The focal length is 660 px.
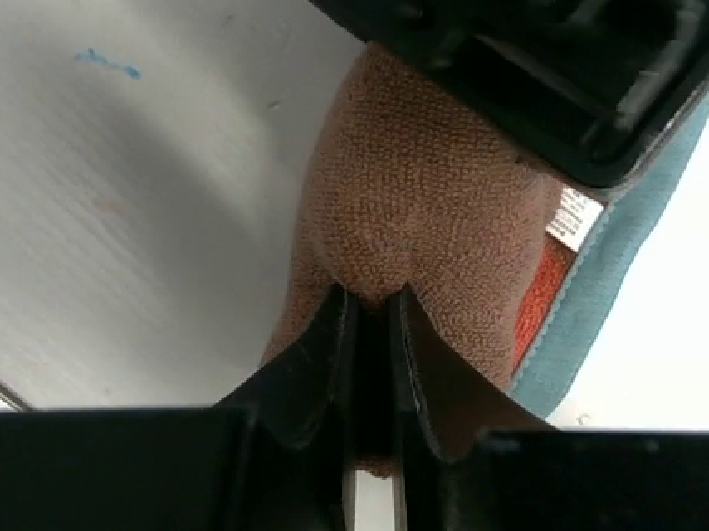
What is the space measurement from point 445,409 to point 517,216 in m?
0.07

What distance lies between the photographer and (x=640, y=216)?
0.18 meters

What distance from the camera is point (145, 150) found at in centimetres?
17.3

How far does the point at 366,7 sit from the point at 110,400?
15.8cm

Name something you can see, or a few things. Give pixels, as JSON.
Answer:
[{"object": "small white label", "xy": [572, 213]}]

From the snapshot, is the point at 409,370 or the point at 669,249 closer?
the point at 409,370

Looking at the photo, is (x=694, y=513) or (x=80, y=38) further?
(x=80, y=38)

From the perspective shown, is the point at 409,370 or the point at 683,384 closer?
the point at 409,370

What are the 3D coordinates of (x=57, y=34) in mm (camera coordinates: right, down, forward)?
(-74, -58, 161)

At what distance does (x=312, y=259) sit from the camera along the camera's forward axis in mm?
145

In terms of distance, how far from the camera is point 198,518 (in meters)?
0.04

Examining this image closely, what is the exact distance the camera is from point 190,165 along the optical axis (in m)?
0.18

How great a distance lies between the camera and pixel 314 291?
0.475ft

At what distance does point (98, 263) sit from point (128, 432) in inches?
6.15

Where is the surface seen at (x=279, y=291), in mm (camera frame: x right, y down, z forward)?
(-21, 7, 190)

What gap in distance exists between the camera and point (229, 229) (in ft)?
0.60

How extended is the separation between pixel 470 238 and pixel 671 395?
0.14 meters

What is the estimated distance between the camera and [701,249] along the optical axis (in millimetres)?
211
